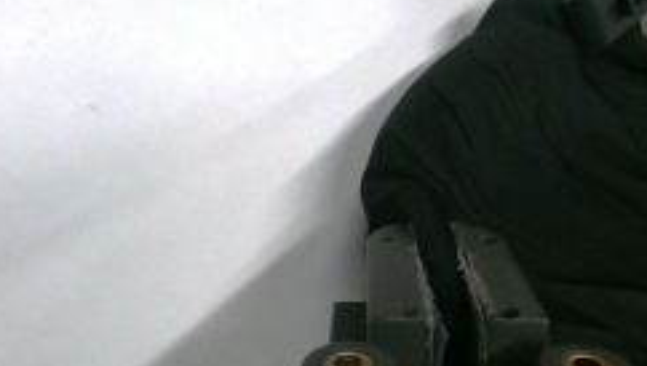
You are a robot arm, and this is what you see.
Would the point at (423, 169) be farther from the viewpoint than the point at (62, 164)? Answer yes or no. yes
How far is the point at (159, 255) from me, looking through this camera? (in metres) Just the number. 0.112
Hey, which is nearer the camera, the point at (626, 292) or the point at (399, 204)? point at (399, 204)
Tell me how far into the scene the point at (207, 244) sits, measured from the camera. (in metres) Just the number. 0.117
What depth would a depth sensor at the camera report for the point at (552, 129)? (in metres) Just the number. 0.206
